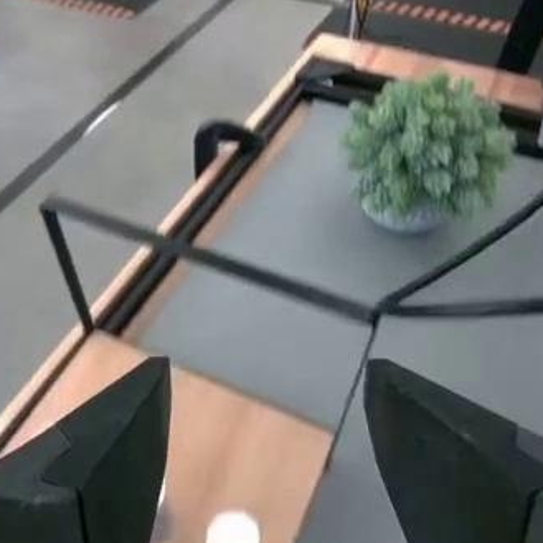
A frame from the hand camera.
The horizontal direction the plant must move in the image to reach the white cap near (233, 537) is left.
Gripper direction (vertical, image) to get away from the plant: down.
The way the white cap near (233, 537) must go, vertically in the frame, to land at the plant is up.
